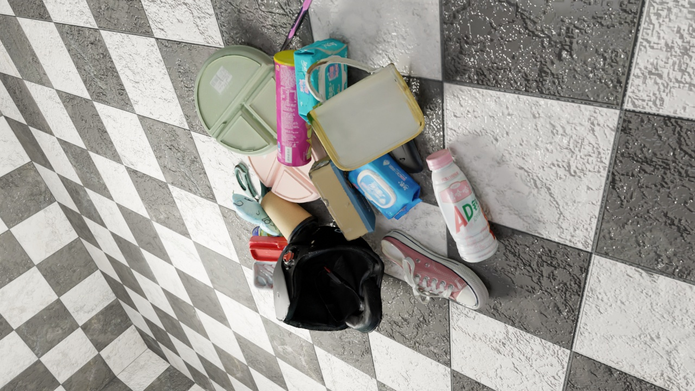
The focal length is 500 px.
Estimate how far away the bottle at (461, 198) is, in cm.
84.3
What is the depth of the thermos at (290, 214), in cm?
118.5
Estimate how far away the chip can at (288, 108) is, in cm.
93.4
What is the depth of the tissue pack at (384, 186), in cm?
93.8
